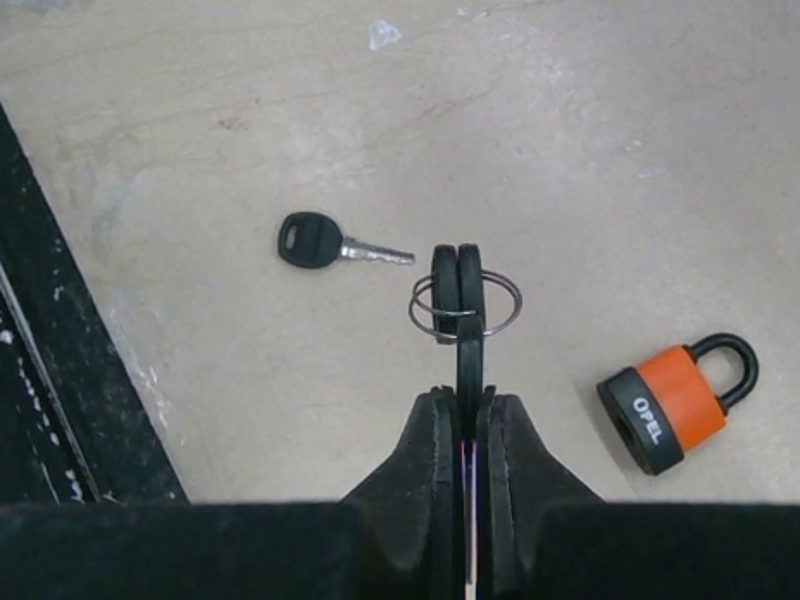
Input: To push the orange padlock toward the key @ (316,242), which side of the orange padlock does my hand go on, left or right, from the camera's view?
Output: right
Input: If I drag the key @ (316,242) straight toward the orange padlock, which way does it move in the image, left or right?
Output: right
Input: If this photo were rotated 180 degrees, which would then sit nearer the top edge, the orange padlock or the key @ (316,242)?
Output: the orange padlock
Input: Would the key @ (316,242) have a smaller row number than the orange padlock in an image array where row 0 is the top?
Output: yes
